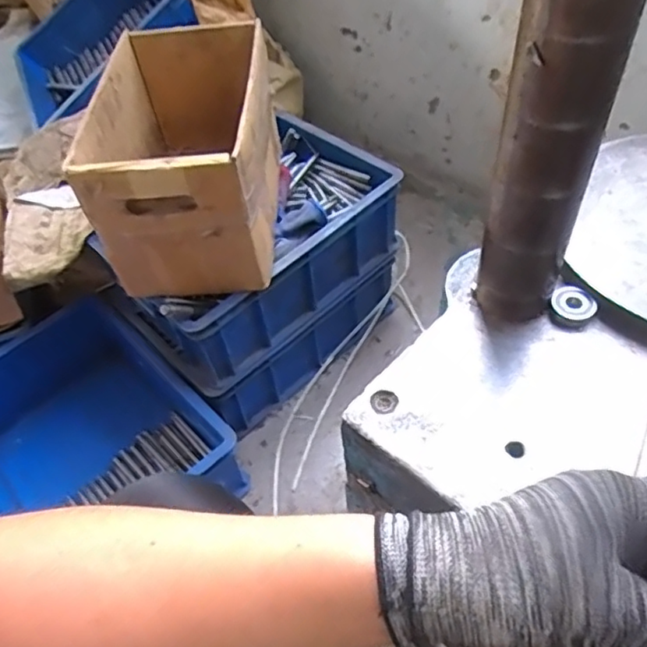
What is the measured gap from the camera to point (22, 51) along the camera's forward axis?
1221 mm

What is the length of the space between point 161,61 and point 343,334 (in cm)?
49.0

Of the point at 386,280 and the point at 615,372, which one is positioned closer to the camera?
the point at 615,372

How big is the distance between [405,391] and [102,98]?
51.8cm

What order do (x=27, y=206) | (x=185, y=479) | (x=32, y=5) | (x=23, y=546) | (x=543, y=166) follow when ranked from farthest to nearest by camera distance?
(x=32, y=5) > (x=27, y=206) > (x=185, y=479) > (x=543, y=166) > (x=23, y=546)

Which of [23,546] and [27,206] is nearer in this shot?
[23,546]

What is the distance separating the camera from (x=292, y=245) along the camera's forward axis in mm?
817

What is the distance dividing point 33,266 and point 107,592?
0.689 meters

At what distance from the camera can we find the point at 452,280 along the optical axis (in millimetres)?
543

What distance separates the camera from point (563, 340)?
493mm

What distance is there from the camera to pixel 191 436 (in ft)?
3.155

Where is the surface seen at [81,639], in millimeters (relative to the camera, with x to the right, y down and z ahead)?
(-109, 143, 273)

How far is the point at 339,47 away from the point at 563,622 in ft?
4.116

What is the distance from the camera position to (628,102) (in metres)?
0.897

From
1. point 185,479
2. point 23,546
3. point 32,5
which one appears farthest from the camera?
point 32,5

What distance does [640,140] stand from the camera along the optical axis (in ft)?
1.988

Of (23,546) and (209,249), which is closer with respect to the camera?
(23,546)

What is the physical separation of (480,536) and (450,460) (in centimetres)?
18.0

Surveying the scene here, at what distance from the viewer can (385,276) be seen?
1001 mm

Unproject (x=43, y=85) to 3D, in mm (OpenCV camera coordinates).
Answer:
(-590, -501, 1273)

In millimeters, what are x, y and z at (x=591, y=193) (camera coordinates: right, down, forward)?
(249, -121, 562)

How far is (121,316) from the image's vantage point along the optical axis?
0.950m

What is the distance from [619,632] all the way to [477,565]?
57 mm
